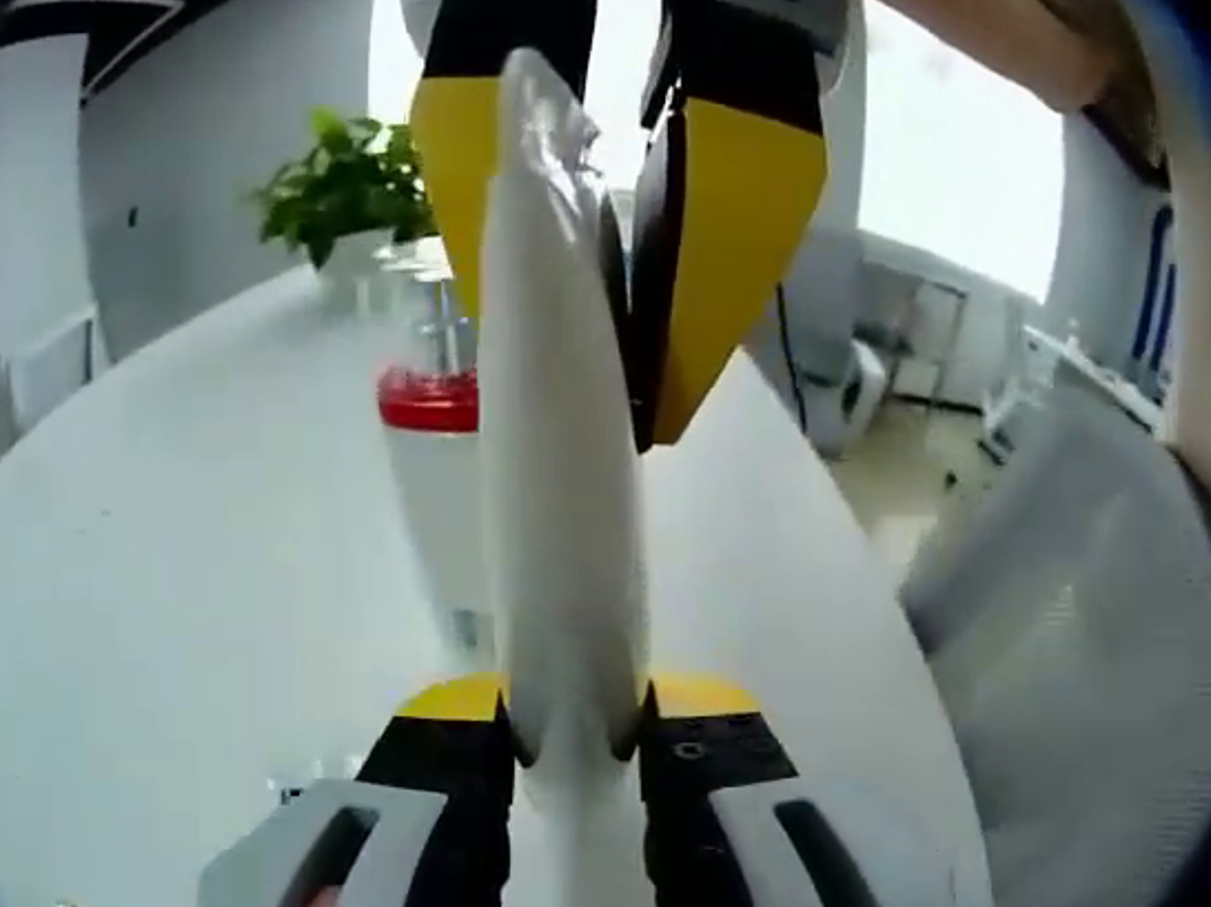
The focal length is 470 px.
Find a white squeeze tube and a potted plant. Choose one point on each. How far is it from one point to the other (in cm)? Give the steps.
White squeeze tube: pixel (557, 437), depth ≈ 5.2 cm
Potted plant: pixel (347, 182), depth ≈ 63.0 cm
Gap across the image ≈ 60.6 cm
Depth gap = 63.0 - 5.2 = 57.8 cm
Distance = √(gap across the image² + depth gap²) = √(60.6² + 57.8²) = 83.7 cm
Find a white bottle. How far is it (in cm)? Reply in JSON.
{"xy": [435, 471], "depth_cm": 13.0}
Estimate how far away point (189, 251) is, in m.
1.843
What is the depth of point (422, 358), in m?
0.121
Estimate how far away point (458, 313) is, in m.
0.118
